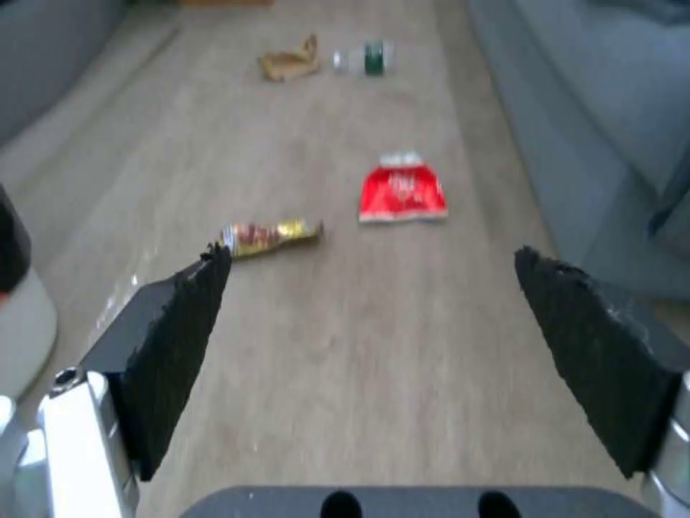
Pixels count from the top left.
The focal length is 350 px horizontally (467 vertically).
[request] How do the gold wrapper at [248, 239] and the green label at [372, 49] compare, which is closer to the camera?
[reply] The gold wrapper sits closer.
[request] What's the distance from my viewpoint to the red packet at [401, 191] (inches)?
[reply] The depth is 25.5 inches.
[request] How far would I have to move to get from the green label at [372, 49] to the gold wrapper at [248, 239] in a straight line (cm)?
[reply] My estimate is 61.8 centimeters.
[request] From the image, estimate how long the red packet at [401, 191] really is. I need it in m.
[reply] Somewhere around 0.145 meters.
